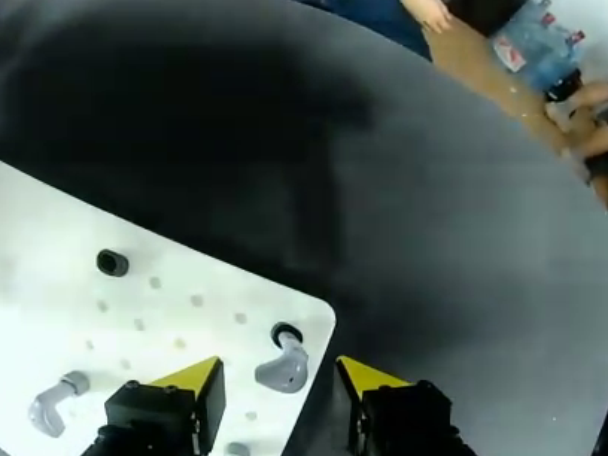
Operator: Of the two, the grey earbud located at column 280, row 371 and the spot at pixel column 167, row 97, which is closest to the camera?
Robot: The grey earbud located at column 280, row 371
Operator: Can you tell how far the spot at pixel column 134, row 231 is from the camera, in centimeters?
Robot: 12.6cm
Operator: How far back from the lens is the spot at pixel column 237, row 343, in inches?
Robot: 4.9in
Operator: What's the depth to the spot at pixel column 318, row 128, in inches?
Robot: 6.4in
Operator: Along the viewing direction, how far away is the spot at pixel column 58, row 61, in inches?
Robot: 5.6in
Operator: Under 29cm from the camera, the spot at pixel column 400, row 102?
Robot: Yes
